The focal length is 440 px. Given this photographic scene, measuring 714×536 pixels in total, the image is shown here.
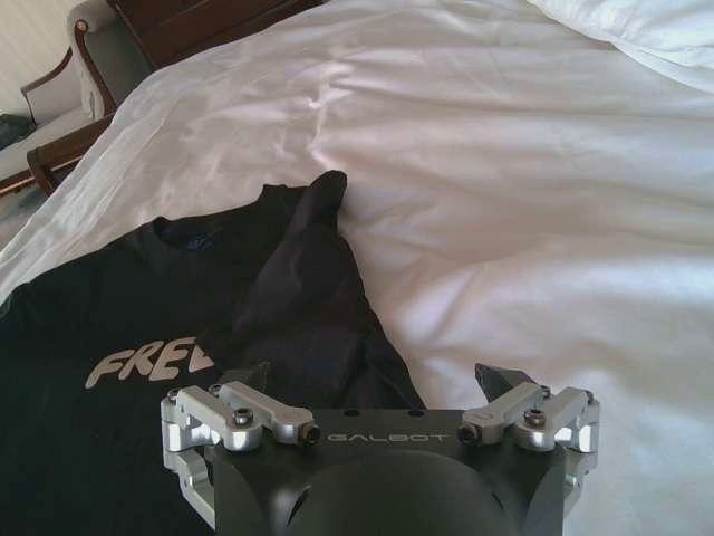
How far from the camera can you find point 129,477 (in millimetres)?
316

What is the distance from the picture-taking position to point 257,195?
55.1 cm

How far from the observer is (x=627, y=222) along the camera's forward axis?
1.034ft

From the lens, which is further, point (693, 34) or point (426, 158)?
point (426, 158)

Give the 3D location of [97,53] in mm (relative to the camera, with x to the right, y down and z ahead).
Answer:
(-1492, -1280, 2531)

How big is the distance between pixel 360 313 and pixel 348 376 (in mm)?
54

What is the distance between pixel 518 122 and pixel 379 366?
30.2 cm

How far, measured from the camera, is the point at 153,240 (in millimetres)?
541

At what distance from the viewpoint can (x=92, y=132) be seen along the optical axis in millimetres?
1521

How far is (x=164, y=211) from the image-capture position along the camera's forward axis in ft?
2.050

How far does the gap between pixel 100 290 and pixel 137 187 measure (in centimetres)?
28.1

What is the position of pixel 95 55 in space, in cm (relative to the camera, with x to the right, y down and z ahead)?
(-150.0, -126.2, 252.1)

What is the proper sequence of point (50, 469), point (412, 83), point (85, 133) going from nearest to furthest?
point (50, 469), point (412, 83), point (85, 133)

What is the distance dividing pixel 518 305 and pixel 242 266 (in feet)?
0.957

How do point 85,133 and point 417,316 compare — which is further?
point 85,133

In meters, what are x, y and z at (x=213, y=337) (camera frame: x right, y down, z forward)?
(-0.127, 0.060, 0.398)

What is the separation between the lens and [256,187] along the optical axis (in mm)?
570

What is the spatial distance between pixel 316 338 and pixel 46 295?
1.308 feet

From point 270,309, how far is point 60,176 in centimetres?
163.5

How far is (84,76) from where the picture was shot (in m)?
2.590

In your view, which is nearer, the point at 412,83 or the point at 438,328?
the point at 438,328

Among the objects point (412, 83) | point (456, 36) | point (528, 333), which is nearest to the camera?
point (528, 333)

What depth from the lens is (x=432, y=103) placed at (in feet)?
1.817
